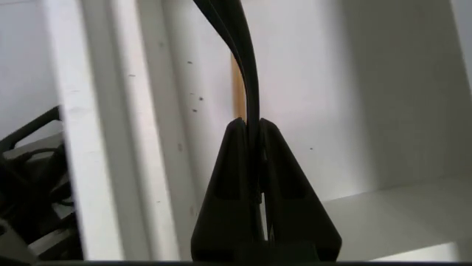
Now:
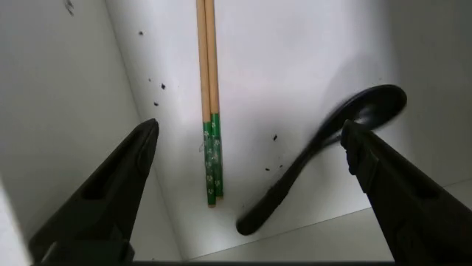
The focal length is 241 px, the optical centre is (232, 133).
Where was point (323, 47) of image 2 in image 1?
[313, 78]
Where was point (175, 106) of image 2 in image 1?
[208, 112]
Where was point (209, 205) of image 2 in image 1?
hidden
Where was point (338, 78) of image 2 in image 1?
[323, 100]
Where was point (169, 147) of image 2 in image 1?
[201, 141]
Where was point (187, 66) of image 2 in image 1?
[219, 86]
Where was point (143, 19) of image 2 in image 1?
[192, 53]
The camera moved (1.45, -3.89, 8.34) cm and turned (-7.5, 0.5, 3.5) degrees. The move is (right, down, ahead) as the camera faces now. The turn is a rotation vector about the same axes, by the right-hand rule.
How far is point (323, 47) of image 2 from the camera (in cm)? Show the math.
Same point in image 1: (313, 78)
Lens distortion: small
Corrected for the turn = (313, 78) rotated by (7.5, -0.5, -3.5) degrees = (309, 39)
Disparity in x = 309 - 323 = -14 px
Pixels from centre = 309 - 232 = 77 px
Depth = (focal length * move right - pixels from centre * move ahead) / disparity = (241 * 1.45 - 77 * 8.34) / (-14) = (349.45 - 642.18) / (-14) = -292.73 / (-14) = 20.9 cm
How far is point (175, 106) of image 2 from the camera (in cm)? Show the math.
Same point in image 1: (208, 112)
Lens distortion: small
Corrected for the turn = (208, 112) rotated by (7.5, -0.5, -3.5) degrees = (203, 81)
Disparity in x = 203 - 175 = 28 px
Pixels from centre = 203 - 232 = -29 px
Depth = (focal length * move right - pixels from centre * move ahead) / disparity = (241 * 1.45 - (-29) * 8.34) / 28 = (349.45 - (-241.86)) / 28 = 591.31 / 28 = 21.1 cm
